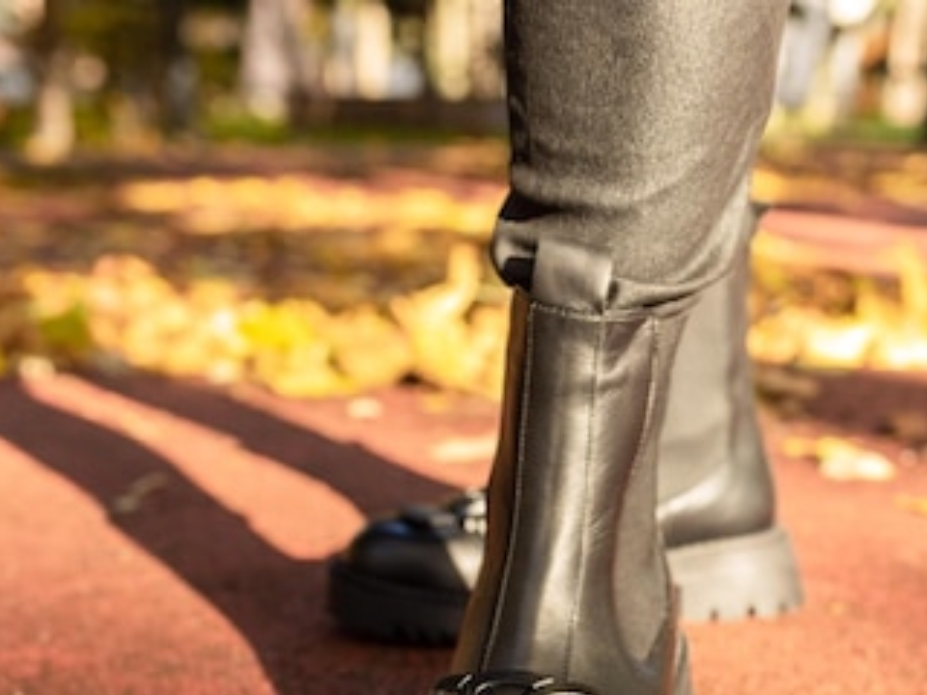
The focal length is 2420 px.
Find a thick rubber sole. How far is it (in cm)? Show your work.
Location: (690, 569)
Edges: (331, 615), (795, 574)
Size in the image = sqrt((795 - 331)^2 + (615 - 574)^2) = 466 px
True size ≈ 22.4 cm
Depth = focal length * true size / size in the image = 2420 * 22.4 / 466 = 116.3 cm
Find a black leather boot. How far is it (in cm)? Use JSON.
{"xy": [551, 670], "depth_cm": 95.1}
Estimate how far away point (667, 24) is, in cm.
91.9
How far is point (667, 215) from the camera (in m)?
0.938
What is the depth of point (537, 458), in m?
0.951
